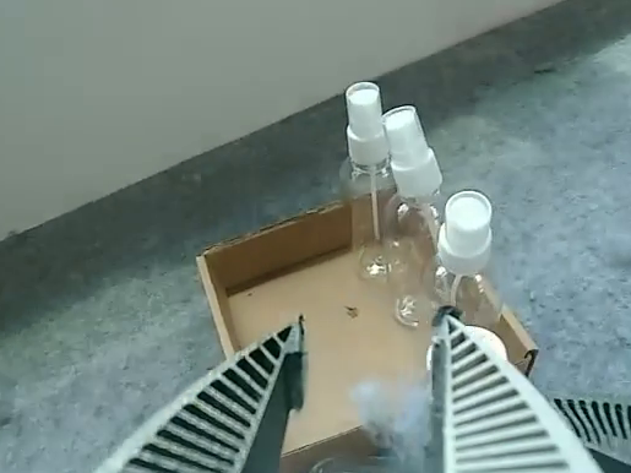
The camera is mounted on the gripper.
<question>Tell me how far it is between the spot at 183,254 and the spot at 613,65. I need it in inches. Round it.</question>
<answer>Estimated: 17 inches.</answer>
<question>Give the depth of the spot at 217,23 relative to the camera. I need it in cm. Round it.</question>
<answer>The spot at 217,23 sits about 45 centimetres away.</answer>
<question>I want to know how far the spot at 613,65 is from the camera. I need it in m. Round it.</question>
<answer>Somewhere near 0.52 metres.</answer>
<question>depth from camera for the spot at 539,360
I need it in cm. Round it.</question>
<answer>Depth: 32 centimetres.</answer>
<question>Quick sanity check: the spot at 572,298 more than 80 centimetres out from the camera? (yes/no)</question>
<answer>no</answer>
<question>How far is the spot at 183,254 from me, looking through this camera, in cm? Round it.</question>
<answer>42 centimetres or so.</answer>
